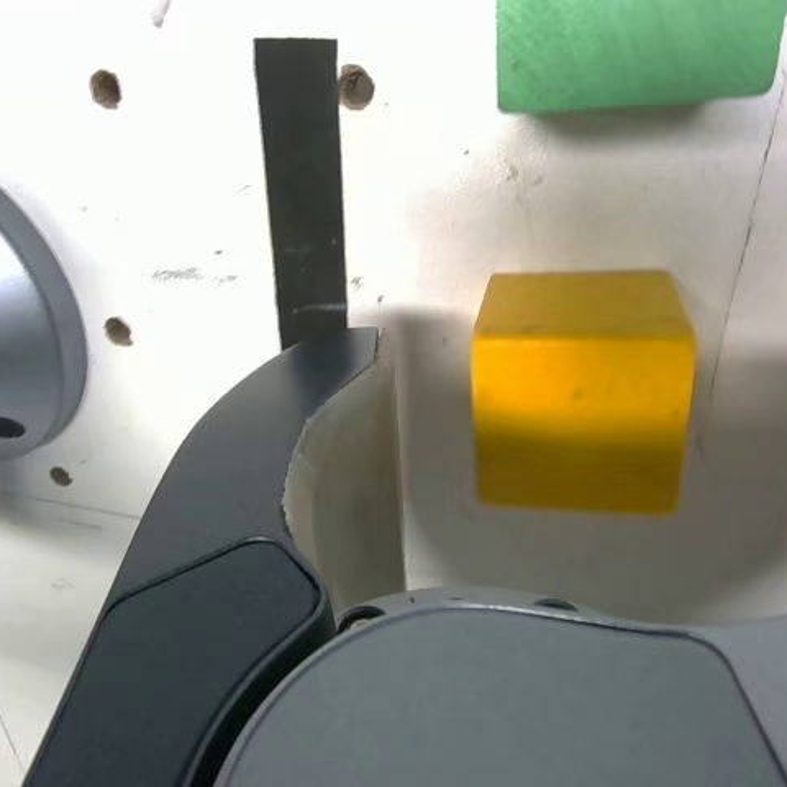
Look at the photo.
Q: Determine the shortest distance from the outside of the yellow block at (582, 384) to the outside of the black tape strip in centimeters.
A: 3.8 cm.
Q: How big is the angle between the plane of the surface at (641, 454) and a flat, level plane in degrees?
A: 1 deg.
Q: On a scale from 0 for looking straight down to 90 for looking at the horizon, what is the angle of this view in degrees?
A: 31 deg.
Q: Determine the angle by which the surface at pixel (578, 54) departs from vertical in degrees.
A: 89 deg.
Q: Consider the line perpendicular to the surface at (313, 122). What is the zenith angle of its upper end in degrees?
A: 0 deg.
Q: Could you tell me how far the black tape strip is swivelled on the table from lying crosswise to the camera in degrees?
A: 89 deg.
